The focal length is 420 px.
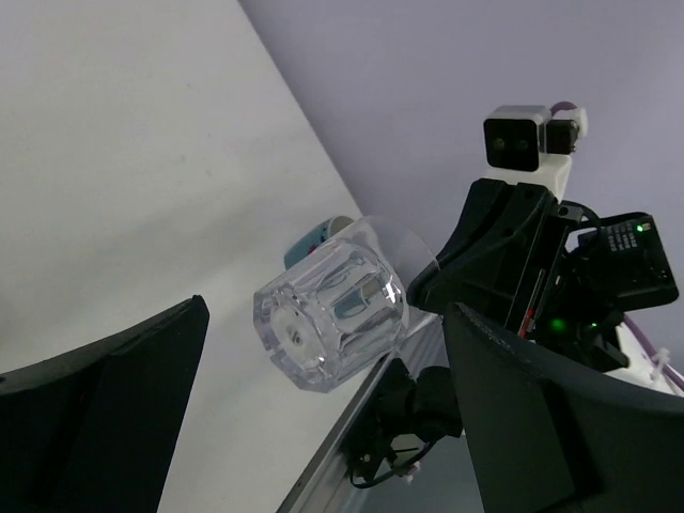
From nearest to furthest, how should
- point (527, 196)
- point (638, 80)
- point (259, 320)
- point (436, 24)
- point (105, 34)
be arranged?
point (259, 320) → point (527, 196) → point (105, 34) → point (638, 80) → point (436, 24)

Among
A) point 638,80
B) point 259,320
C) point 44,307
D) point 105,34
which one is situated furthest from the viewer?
point 638,80

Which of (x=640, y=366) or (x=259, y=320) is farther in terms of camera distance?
(x=640, y=366)

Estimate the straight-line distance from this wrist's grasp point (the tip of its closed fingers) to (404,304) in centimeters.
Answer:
8.8

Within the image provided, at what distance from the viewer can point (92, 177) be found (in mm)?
430

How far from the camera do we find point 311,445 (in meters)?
0.52

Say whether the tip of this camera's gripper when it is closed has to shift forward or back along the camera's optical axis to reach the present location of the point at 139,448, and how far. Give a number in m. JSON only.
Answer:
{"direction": "back", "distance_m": 0.047}

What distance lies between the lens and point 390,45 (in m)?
0.67

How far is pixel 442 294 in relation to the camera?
0.24 meters

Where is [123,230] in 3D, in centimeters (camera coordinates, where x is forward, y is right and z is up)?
(43.6, -22.7, 3.0)

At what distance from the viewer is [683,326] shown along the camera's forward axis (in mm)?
676

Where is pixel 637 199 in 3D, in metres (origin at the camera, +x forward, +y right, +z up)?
(0.612, 0.440, 0.089)

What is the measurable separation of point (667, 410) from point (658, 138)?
0.68m

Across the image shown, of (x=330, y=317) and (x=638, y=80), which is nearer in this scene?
(x=330, y=317)

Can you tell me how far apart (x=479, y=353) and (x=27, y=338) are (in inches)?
15.04

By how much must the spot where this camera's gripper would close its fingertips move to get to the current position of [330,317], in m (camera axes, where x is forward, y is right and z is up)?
(0.060, 0.001, -0.012)

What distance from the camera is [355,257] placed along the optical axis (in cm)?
22.6

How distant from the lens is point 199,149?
0.55 m

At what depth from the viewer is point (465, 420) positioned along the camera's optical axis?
0.410 ft

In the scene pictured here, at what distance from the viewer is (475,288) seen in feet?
0.85

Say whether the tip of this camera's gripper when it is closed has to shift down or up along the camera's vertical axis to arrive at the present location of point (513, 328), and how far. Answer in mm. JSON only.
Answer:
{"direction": "down", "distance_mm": 27}

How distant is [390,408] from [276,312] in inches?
16.44

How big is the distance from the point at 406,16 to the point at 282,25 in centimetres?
22.9

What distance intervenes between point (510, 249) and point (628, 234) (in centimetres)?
9.9

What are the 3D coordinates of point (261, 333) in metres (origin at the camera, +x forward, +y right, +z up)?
(0.236, -0.045, -0.042)

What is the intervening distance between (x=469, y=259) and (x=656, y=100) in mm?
508
